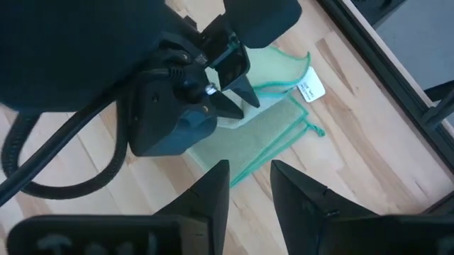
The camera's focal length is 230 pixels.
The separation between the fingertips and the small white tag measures 28.9 cm.
